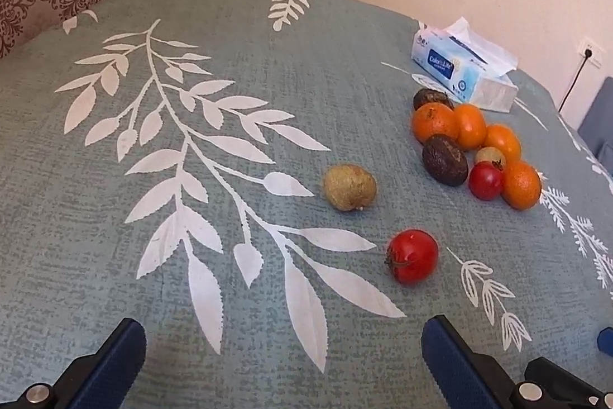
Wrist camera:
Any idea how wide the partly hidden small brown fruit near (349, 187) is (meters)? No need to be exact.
approx. 0.03 m
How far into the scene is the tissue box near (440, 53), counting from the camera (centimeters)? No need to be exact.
approx. 35 cm
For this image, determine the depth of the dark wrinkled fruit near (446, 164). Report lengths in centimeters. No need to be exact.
approx. 22 cm
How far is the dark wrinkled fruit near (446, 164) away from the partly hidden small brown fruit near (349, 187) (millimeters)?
approx. 92 mm
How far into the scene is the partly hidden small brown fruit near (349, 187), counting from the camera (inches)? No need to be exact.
approx. 7 in
